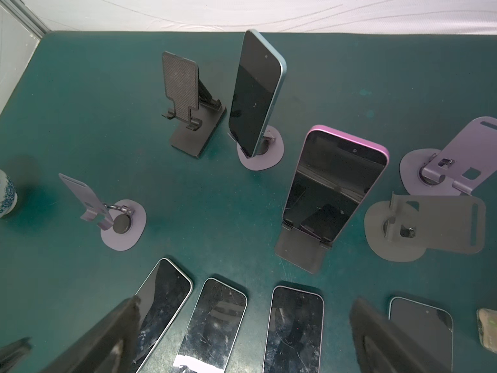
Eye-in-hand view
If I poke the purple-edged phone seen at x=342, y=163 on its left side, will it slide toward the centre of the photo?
no
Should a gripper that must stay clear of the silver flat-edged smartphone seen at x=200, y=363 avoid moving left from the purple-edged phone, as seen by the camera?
yes
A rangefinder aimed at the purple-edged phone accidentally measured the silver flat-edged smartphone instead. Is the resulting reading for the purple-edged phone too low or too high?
too high
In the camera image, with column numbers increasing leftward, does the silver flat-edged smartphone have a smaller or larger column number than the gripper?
larger
